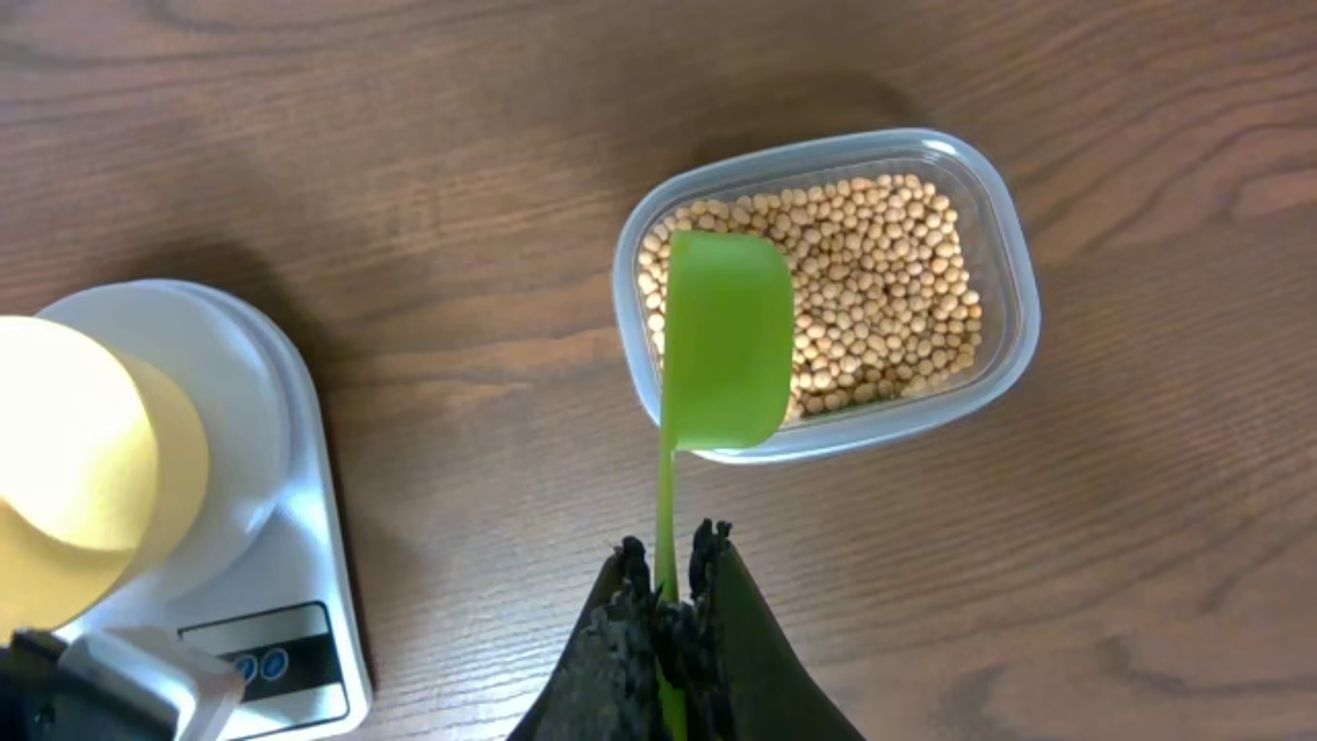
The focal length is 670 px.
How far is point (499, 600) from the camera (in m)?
0.32
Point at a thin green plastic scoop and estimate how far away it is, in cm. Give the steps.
Location: (729, 328)
Edges: (663, 415), (781, 420)
Span in pixels = sqrt((781 - 663)^2 + (420 - 415)^2) = 118 px
Real span ≈ 2.0 cm
Distance from the camera = focal length * real span / span in pixels = 670 * 2.0 / 118 = 11.4 cm
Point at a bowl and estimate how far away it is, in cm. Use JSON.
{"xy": [927, 153], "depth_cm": 26.8}
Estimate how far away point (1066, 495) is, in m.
0.32
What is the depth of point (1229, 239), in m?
0.33
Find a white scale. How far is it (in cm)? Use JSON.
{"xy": [250, 589], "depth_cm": 29.6}
